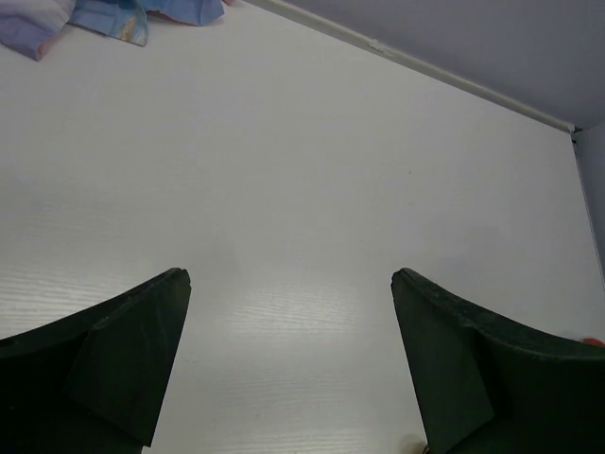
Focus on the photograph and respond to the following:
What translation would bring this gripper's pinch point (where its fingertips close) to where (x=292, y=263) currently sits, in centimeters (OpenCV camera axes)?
(-0.8, 1.9, 26.7)

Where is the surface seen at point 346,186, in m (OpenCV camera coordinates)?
(0.053, -0.058, 0.475)

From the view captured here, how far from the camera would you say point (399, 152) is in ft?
1.75

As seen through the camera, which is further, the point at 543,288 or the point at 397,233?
the point at 543,288

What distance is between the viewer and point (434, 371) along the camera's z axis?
0.10m

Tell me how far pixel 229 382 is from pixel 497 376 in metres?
0.33

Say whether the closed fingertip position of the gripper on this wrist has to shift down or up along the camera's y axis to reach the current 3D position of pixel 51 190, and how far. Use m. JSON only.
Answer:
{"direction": "up", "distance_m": 0.054}

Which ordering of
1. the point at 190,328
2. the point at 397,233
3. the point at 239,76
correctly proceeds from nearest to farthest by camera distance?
the point at 190,328
the point at 239,76
the point at 397,233

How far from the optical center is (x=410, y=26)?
569 mm

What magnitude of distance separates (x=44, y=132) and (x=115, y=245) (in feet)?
0.41

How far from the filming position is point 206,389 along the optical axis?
34.6cm

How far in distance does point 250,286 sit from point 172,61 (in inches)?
10.59

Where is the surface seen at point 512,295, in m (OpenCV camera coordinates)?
(0.319, 0.097, 0.563)

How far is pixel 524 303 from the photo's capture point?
0.57 m

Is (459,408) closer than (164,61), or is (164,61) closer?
(459,408)

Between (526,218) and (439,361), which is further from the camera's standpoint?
(526,218)

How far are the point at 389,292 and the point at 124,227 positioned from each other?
31.2 centimetres

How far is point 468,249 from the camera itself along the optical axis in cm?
54.4

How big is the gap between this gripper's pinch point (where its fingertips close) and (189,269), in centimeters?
24.4

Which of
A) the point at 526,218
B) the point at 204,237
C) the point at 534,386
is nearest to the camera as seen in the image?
the point at 534,386

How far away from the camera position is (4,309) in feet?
0.97

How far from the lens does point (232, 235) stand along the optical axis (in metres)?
0.40

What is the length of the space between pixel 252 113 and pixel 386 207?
0.21 metres

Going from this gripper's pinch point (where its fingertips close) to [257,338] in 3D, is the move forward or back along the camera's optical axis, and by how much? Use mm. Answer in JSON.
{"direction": "forward", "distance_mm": 229}

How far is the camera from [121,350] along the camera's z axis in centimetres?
9.5

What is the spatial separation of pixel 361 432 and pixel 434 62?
1.926 ft

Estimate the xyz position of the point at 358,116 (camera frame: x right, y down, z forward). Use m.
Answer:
(0.075, -0.161, 0.515)
